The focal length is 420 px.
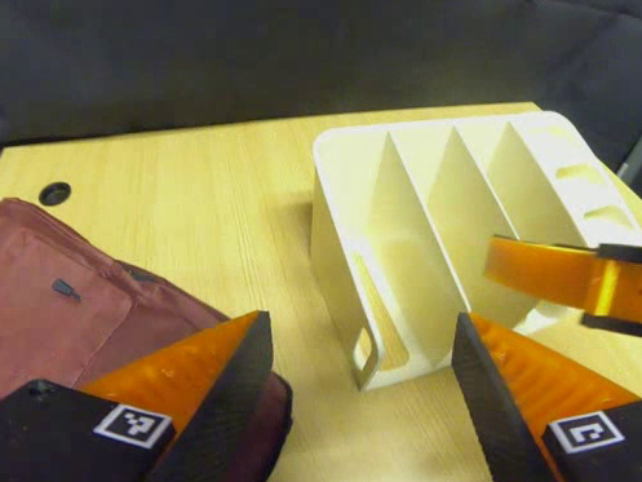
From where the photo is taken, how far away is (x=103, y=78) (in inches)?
19.94

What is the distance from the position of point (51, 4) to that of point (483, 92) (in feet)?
2.625

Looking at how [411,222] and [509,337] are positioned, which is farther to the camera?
[411,222]

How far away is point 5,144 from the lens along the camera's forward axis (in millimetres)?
570

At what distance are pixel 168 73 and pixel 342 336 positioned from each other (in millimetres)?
475

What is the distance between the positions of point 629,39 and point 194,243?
40.35 inches

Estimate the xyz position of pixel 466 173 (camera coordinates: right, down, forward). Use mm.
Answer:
(160, -80, 425)

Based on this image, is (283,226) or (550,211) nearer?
(550,211)

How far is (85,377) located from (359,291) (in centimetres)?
26.5

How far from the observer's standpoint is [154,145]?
634mm

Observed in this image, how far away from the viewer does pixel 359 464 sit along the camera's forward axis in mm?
353

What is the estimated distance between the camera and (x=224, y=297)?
0.472 m

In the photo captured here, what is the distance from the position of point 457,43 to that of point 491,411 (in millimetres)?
689

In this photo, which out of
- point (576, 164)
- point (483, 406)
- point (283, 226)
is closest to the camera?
point (483, 406)

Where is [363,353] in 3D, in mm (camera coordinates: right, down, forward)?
(41, 134, 411)

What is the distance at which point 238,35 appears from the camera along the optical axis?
49.9 centimetres

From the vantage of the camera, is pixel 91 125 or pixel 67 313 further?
pixel 91 125

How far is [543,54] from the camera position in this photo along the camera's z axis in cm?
65.5

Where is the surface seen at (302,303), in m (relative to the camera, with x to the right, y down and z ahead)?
(-0.022, 0.083, 0.477)

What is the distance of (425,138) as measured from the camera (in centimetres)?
43.8

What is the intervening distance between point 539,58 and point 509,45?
0.100 m

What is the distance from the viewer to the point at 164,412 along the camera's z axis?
0.092 meters

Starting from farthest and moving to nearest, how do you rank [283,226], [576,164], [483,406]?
[283,226]
[576,164]
[483,406]
